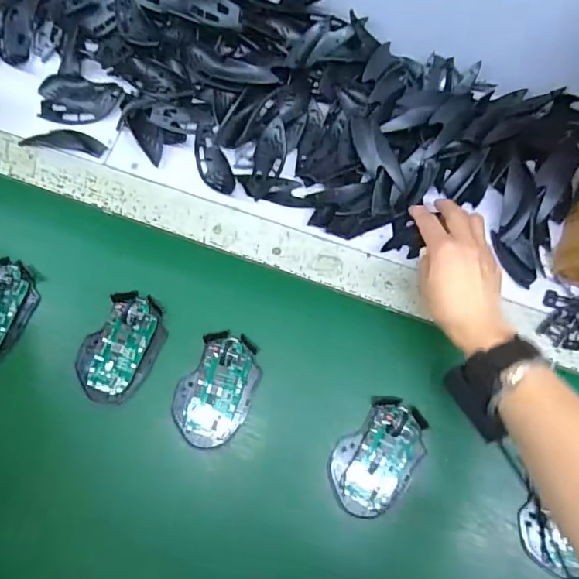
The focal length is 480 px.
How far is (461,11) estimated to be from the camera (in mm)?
610

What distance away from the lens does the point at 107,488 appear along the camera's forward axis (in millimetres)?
554

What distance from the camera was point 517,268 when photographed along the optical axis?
1.711 ft

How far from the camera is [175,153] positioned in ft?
1.826

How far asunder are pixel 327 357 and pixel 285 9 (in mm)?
518

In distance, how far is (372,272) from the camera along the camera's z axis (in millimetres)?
524

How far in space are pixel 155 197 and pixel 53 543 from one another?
38.9 centimetres

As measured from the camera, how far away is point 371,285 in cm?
52.0

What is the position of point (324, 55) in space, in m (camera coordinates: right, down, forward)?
(0.040, -0.268, 0.551)

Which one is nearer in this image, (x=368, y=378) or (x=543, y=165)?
(x=543, y=165)

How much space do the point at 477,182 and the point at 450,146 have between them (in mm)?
51

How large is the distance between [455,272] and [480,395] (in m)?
0.106

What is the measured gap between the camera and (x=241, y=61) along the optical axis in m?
0.556

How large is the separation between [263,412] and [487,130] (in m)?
0.543

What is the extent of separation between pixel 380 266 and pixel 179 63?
13.39 inches

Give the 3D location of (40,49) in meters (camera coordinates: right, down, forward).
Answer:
(-0.308, -0.296, 0.595)

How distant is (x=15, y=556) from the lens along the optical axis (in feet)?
1.594

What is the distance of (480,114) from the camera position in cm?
53.8

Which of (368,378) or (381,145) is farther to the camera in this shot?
(368,378)

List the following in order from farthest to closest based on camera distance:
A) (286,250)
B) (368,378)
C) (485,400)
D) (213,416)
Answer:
(368,378) → (286,250) → (213,416) → (485,400)

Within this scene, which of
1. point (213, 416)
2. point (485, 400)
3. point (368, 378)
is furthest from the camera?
point (368, 378)

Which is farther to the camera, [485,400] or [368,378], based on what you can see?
[368,378]

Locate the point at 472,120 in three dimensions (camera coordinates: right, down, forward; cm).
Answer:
(20.4, -18.8, 53.5)
